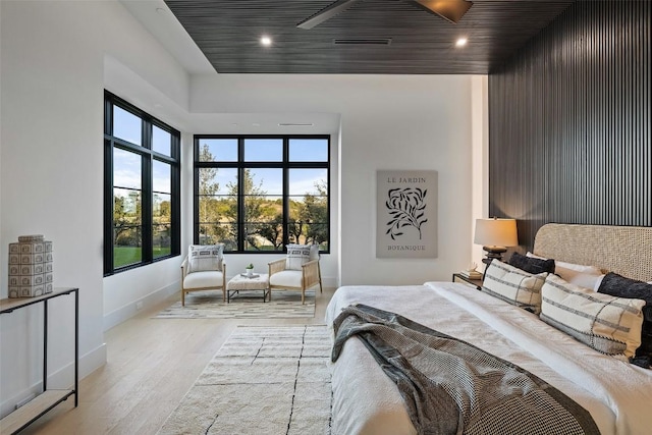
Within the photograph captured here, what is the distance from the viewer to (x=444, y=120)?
551cm

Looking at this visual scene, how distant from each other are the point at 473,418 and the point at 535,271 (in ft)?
6.37

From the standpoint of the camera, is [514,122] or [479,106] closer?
[514,122]

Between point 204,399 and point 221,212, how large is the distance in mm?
4658

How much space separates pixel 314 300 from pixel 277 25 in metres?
3.85

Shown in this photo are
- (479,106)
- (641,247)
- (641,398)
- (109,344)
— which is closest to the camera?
(641,398)

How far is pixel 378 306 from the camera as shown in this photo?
2826mm

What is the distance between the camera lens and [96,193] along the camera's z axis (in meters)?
3.20

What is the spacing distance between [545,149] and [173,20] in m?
4.22

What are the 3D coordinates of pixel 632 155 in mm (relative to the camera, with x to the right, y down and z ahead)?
(2184, -443, 2547)

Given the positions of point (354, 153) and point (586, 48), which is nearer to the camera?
point (586, 48)

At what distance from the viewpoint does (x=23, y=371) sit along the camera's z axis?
2.39 m

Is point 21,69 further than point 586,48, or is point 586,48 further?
point 586,48

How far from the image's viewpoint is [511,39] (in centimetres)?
370

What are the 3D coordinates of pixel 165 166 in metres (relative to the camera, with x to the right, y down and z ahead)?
(-2.72, -0.86, 6.05)

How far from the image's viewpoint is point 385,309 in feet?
9.03

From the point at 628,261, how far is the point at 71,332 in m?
4.19

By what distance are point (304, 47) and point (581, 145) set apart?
281cm

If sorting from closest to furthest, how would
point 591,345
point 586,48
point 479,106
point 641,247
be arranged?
point 591,345 → point 641,247 → point 586,48 → point 479,106

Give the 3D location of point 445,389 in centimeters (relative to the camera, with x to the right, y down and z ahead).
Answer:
(50, 73, 150)

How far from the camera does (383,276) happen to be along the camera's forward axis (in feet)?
18.1

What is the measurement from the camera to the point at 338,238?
645 cm

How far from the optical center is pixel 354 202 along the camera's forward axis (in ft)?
18.2
